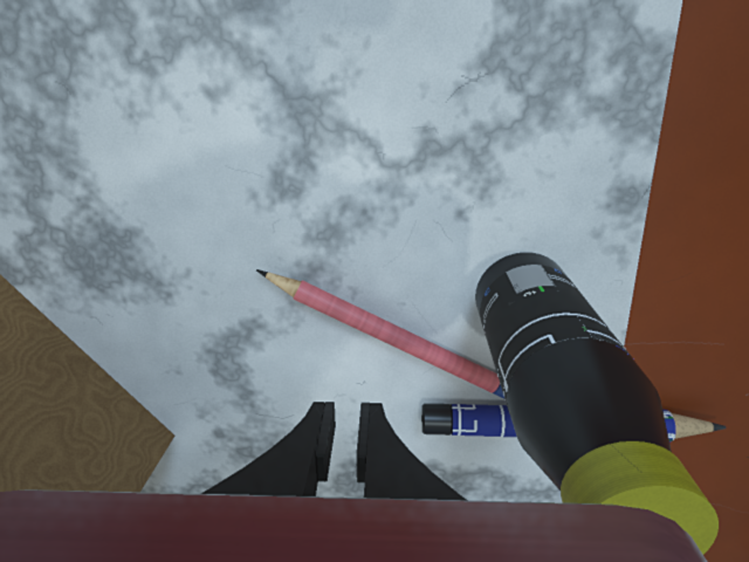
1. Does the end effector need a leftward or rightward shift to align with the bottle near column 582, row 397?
right
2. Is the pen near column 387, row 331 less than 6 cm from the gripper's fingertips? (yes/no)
No
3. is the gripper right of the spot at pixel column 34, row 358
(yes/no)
Yes
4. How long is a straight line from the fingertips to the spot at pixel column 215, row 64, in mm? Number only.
146
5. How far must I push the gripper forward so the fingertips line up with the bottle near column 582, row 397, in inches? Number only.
0.2
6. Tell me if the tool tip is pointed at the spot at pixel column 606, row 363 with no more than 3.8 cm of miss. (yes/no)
No
